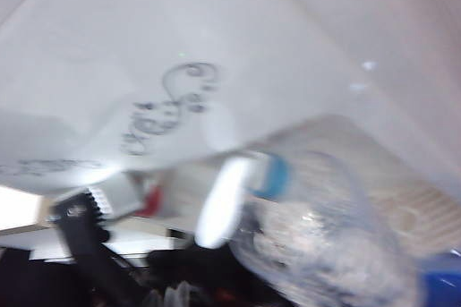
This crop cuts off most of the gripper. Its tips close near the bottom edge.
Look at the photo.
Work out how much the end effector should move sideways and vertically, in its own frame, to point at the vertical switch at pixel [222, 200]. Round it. right by 2 centimetres, down by 5 centimetres
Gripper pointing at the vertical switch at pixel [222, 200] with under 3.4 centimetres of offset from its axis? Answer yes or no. no
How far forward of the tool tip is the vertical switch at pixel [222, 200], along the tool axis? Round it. 9 centimetres
